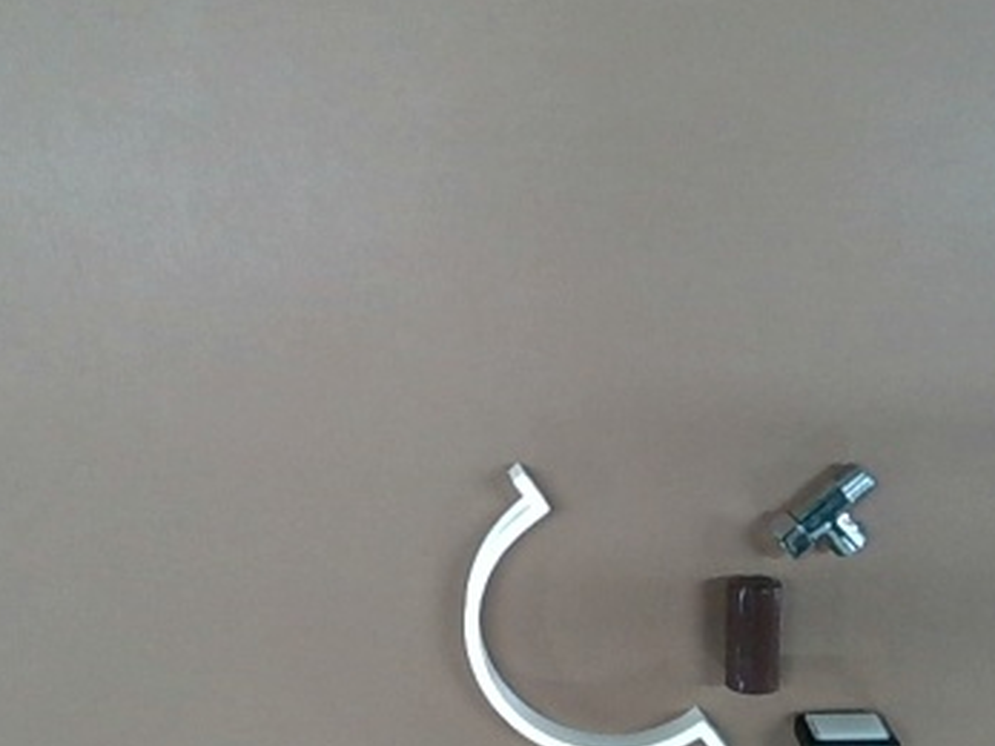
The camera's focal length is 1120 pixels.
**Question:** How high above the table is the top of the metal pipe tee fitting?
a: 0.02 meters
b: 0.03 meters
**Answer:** a

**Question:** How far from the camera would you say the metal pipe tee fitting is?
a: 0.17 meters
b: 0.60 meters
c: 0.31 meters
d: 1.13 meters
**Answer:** b

